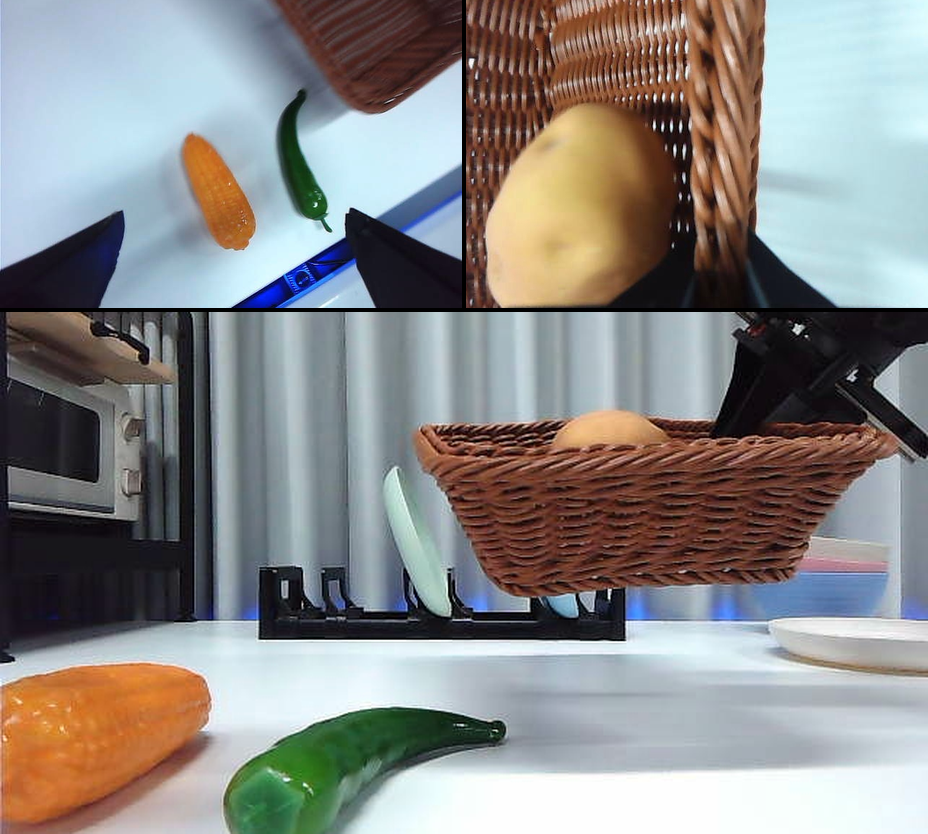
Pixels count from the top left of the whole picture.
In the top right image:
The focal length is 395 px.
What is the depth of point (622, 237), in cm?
13.2
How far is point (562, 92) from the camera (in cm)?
21.4
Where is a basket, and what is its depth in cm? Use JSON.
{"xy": [721, 103], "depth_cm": 9.6}
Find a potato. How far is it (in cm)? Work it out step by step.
Position in the image: (577, 204)
Opposite edges: (491, 208), (674, 201)
Size in pixels = √((674 - 491)² + (208 - 201)²) = 183 px
Physical size ≈ 6.5 cm
Depth = focal length × physical size / size in pixels = 395 × 6.5 / 183 = 14.0 cm
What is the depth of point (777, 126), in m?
0.294
